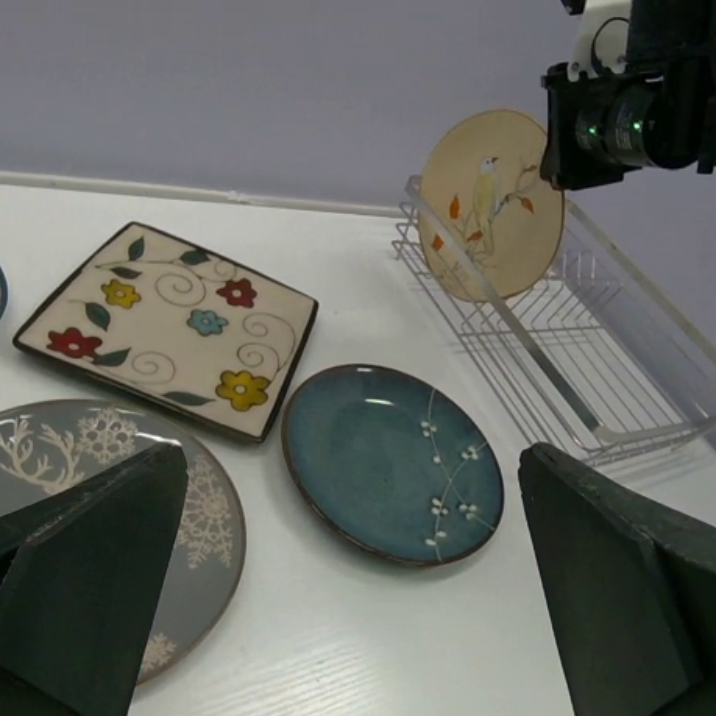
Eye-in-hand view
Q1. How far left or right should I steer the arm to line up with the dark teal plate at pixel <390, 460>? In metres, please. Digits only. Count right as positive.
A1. 0.020

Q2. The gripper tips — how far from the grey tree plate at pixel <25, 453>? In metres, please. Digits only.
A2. 0.359

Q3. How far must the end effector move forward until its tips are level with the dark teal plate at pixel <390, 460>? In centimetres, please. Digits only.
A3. 21.2

